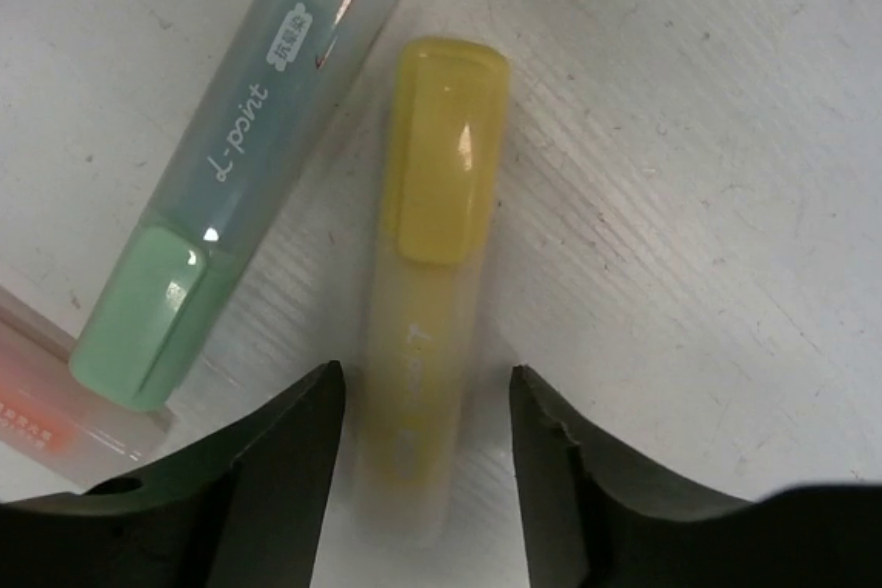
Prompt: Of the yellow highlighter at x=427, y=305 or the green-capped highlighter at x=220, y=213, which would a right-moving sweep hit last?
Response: The yellow highlighter

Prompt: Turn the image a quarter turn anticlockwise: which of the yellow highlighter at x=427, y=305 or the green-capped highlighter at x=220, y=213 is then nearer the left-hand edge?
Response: The green-capped highlighter

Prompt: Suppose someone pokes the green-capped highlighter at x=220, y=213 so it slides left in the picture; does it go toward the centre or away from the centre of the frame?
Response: Away from the centre

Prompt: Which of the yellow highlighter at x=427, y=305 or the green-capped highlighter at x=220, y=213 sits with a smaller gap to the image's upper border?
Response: The green-capped highlighter

